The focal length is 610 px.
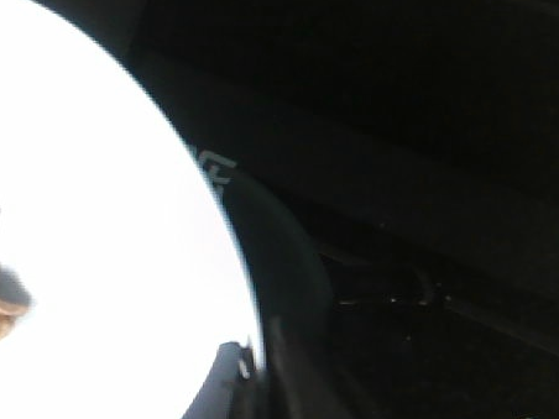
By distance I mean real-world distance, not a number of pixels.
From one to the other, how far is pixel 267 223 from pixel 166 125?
81mm

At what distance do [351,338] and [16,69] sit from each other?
4.90 inches

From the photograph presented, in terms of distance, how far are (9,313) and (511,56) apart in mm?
167

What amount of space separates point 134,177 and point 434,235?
0.334 ft

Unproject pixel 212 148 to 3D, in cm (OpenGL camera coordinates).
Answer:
(-2.3, 2.1, -20.7)

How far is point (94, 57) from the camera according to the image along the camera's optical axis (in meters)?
0.126

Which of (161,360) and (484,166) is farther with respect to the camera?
(484,166)

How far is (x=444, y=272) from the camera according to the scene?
0.634 ft

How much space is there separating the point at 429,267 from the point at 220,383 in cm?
11.6

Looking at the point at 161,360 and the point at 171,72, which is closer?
the point at 161,360

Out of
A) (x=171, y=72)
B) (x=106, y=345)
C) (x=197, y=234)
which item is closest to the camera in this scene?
(x=197, y=234)

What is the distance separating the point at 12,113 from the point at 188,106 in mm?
72

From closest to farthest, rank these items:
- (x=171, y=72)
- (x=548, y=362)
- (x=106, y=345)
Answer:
(x=106, y=345)
(x=548, y=362)
(x=171, y=72)

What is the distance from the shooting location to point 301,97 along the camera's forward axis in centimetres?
20.5

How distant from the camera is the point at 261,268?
0.649 feet

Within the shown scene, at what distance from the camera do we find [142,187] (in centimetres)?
13.5

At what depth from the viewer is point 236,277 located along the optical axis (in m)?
0.116

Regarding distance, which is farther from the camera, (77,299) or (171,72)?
(171,72)

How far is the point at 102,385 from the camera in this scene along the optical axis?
0.150 meters

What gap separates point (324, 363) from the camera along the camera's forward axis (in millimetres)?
195

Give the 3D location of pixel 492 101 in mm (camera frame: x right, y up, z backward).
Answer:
(67, 34, -196)

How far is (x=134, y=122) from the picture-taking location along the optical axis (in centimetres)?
13.0

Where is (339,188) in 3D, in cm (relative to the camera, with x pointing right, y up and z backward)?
(1.9, 0.7, -20.0)
